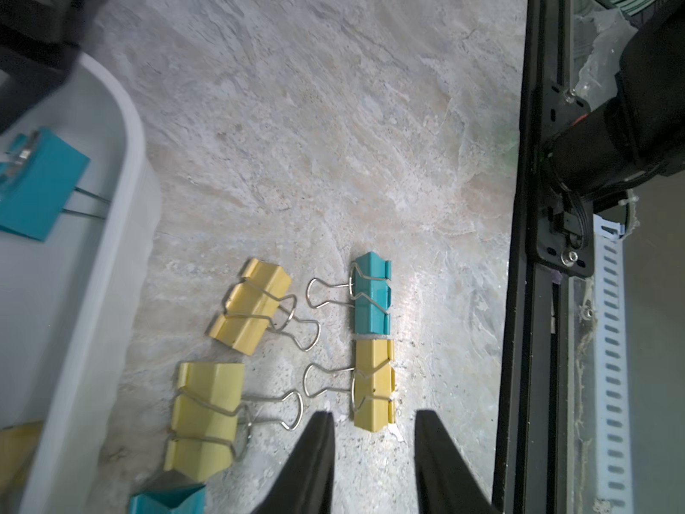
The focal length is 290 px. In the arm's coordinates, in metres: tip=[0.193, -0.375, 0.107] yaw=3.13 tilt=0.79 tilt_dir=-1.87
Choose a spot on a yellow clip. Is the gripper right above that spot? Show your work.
Yellow clip: pixel (373, 386)
Spot straight below the gripper: (331, 388)
Error right in the picture ≈ 0.023 m
Error up in the picture ≈ 0.001 m
Picture right, in the arm's axes = (cos(yaw), sin(yaw)) = (cos(3.13), sin(3.13)) = (-1.000, 0.012)
Picture up, in the arm's axes = (-sin(yaw), cos(yaw)) = (-0.012, -1.000)
Move = error right × picture right + error up × picture up = 0.023 × (-1.000, 0.012) + 0.001 × (-0.012, -1.000) = (-0.023, -0.001) m
Target = tip + move = (0.193, -0.375) + (-0.023, -0.001) = (0.170, -0.376) m
Length of the move = √((-0.023)² + (-0.001)²) = 0.023 m
Lined up (within 0.02 m)? 0.023 ≥ 0.02, so no
